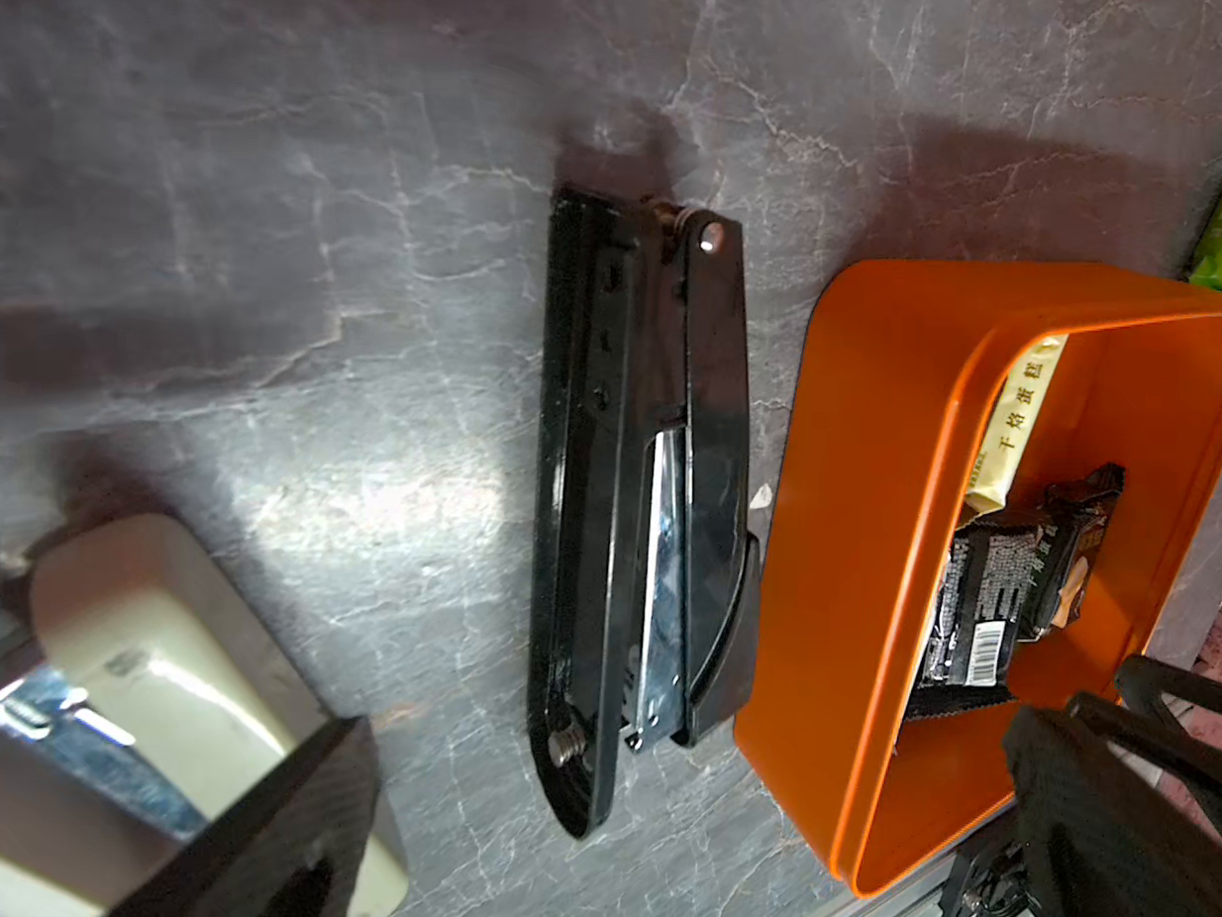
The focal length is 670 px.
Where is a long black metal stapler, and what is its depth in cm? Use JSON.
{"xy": [639, 378], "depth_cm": 13.8}
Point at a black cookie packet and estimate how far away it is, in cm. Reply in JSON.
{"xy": [1022, 556], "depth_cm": 25.5}
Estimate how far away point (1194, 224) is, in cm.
32.1
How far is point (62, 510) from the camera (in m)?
0.115
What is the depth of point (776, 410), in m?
0.204
